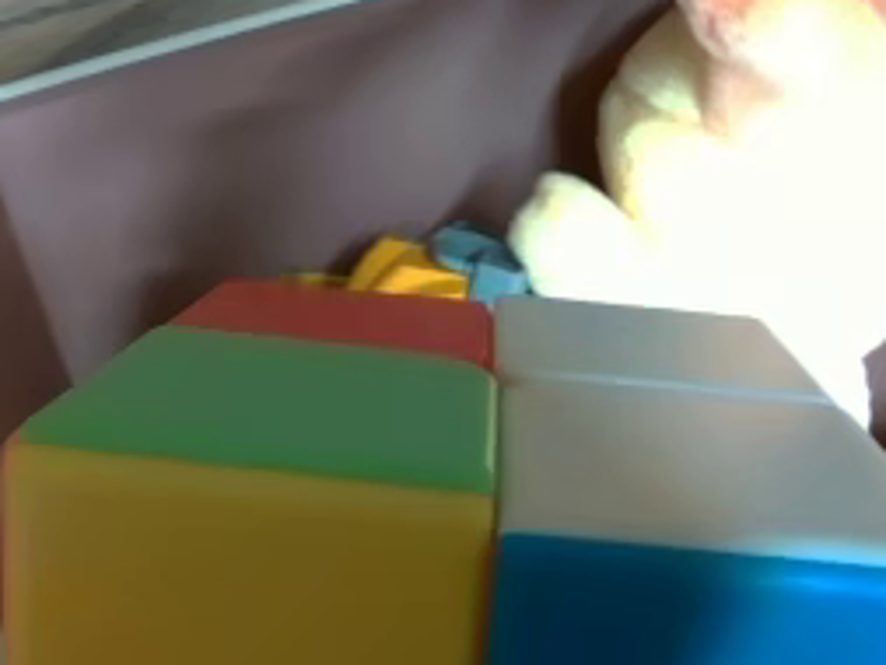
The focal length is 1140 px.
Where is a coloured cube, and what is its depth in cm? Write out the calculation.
Position in the image: (250, 505)
Endpoints: (8, 588), (475, 639)
Apparent size = sqrt((475 - 8)^2 + (639 - 588)^2) = 470 px
Real size ≈ 2.5 cm
Distance = focal length * real size / apparent size = 1140 * 2.5 / 470 = 6.1 cm
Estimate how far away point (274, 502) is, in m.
0.057
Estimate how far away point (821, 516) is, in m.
0.061
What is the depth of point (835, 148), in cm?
17.5
